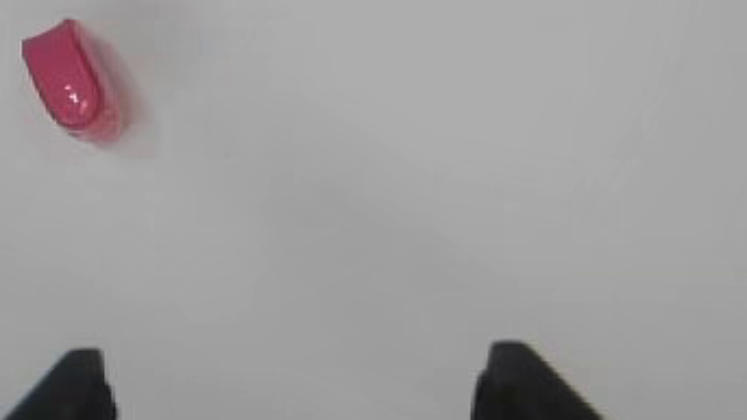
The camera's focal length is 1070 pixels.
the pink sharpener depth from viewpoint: 328 mm
